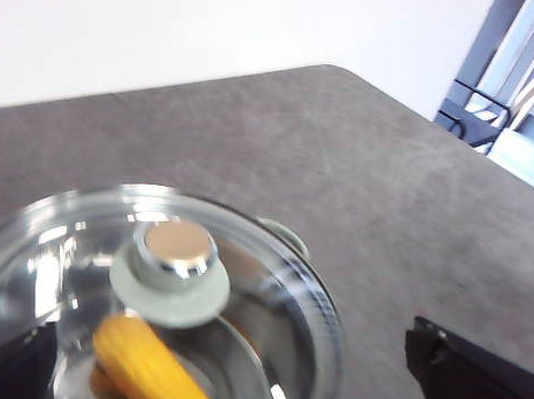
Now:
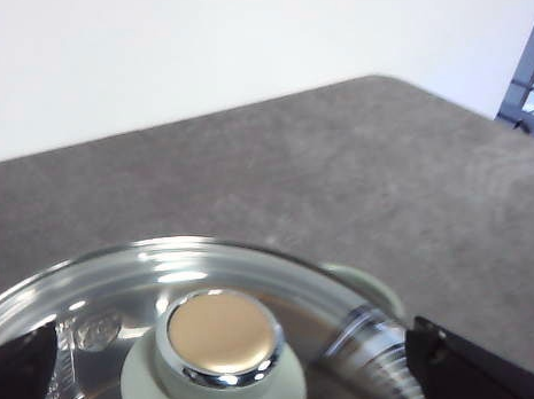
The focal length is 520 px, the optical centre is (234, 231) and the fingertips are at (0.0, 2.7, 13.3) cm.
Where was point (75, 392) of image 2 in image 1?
[68, 293]
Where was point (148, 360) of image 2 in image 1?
[128, 261]
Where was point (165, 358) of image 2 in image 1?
[142, 256]
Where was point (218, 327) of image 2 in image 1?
[176, 241]
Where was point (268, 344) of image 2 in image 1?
[206, 252]
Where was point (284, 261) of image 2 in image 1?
[226, 212]
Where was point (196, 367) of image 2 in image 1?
[162, 260]
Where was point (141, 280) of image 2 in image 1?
[122, 215]
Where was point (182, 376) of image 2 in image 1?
[152, 267]
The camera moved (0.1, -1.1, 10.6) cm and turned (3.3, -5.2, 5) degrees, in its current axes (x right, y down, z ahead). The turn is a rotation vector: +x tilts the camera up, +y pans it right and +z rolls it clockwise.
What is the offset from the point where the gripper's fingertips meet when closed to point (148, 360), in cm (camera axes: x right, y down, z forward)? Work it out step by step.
Match in image 1: (128, 261)
Lens distortion: small
With the camera's turn undone = (128, 261) rotated by (-3.3, 5.2, -5) degrees = (180, 298)
Disparity in y = 298 − 360 = -62 px
Pixels from centre = 298 − 231 = 67 px
Depth = (focal length × move down − pixels from centre × move ahead) ÷ disparity = (520 × (-1.1) − 67 × 10.6) ÷ (-62) = (-572 − 710.2) ÷ (-62) = -1282.2 ÷ (-62) = 20.7 cm
Right of the camera = (x − centre x) × depth ÷ focal length = (148 − 234) × 20.7 ÷ 520 = -3.4 cm
Down from the camera = (y − centre y) × depth ÷ focal length = (360 − 231) × 20.7 ÷ 520 = 5.1 cm
From the fingertips = (right, down, depth) − fingertips = (-3.4, 5.1, 20.7) − (0.0, 2.7, 13.3) = (-3.4, 2.4, 7.4) cm
Between the fingers? no
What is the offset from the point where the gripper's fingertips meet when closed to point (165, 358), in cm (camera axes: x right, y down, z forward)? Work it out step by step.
Match in image 1: (142, 256)
Lens distortion: small
With the camera's turn undone = (142, 256) rotated by (-3.3, 5.2, -5) degrees = (193, 291)
Disparity in y = 291 − 358 = -67 px
Pixels from centre = 291 − 231 = 60 px
Depth = (focal length × move down − pixels from centre × move ahead) ÷ disparity = (520 × (-1.1) − 60 × 10.6) ÷ (-67) = (-572 − 636) ÷ (-67) = -1208 ÷ (-67) = 18.0 cm
Right of the camera = (x − centre x) × depth ÷ focal length = (165 − 234) × 18.0 ÷ 520 = -2.4 cm
Down from the camera = (y − centre y) × depth ÷ focal length = (358 − 231) × 18.0 ÷ 520 = 4.4 cm
From the fingertips = (right, down, depth) − fingertips = (-2.4, 4.4, 18.0) − (0.0, 2.7, 13.3) = (-2.4, 1.7, 4.7) cm
Between the fingers? no
